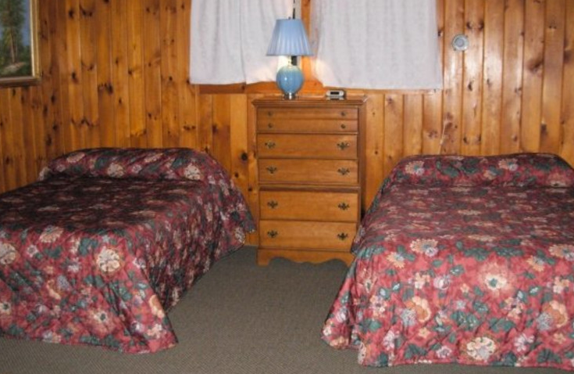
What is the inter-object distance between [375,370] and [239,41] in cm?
234

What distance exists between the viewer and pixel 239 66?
4.36m

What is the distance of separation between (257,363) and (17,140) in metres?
2.54

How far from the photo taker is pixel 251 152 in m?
4.50

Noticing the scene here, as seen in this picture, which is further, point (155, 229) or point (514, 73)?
point (514, 73)

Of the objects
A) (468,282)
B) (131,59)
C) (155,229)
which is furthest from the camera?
(131,59)

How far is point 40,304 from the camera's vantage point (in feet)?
9.87

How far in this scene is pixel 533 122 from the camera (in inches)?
160

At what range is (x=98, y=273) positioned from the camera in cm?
288

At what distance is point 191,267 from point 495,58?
82.1 inches

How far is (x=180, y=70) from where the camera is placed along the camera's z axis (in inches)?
177

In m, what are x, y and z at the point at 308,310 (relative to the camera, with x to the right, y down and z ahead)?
(0.10, 0.60, 3.42)

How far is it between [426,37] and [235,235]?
162 centimetres

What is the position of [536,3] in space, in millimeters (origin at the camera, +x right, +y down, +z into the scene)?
(1397, -1027, 3943)

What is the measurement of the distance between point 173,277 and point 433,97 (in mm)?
1875

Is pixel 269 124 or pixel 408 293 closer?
pixel 408 293

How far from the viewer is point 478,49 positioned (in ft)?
13.3

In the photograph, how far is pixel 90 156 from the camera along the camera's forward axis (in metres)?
4.24

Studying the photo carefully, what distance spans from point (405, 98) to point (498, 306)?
1.87 metres

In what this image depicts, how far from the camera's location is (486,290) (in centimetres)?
259

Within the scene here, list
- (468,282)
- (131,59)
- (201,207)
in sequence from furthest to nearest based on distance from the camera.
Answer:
(131,59) → (201,207) → (468,282)

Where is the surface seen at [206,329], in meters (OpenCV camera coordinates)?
(-0.37, 0.64, 3.20)

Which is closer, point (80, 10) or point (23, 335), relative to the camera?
point (23, 335)
